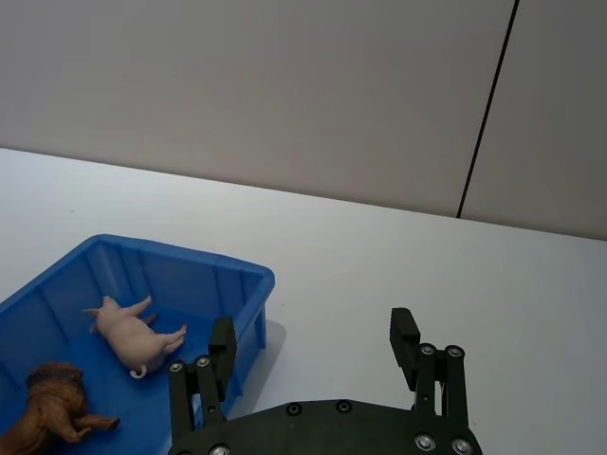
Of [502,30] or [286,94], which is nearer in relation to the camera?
[502,30]

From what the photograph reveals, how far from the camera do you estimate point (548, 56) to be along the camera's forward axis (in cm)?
35.8

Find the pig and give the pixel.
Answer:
[134,334]

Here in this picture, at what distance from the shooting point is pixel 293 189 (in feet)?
1.75

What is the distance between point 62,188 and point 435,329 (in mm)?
527

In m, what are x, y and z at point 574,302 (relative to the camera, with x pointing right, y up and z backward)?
(0.263, -0.073, -0.358)

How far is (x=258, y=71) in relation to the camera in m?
0.46

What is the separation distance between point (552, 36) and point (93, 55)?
0.54 meters

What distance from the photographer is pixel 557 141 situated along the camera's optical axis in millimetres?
395

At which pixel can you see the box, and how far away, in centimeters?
[248,285], 30.2 centimeters

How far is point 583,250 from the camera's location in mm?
414

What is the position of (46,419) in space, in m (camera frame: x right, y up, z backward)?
(-0.161, -0.121, -0.234)

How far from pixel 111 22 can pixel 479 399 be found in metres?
0.57

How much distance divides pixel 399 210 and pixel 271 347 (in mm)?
253

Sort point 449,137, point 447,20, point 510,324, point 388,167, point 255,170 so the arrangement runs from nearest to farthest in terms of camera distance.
1. point 510,324
2. point 447,20
3. point 449,137
4. point 388,167
5. point 255,170

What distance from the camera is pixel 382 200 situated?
50.5cm

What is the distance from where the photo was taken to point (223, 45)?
448mm

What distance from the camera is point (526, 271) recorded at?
1.286 ft

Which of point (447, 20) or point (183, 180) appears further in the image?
point (183, 180)
